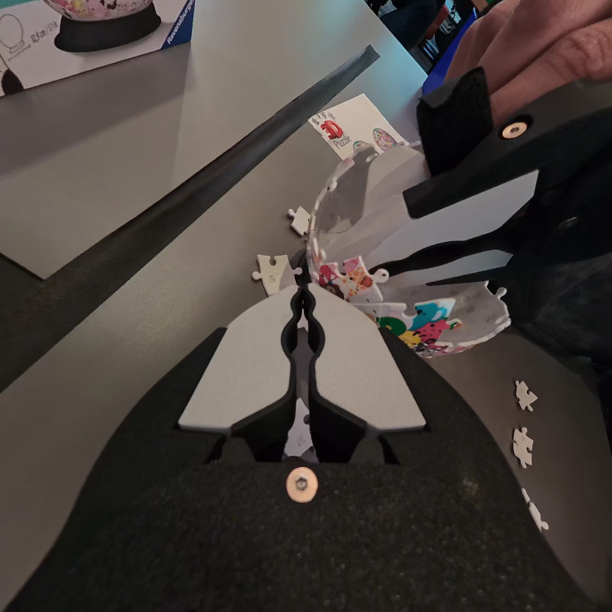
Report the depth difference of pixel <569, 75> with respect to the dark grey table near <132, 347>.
-4.6 centimetres

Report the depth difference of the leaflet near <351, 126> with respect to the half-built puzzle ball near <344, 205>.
16.8 centimetres

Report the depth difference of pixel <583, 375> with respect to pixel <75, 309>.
26.8 centimetres

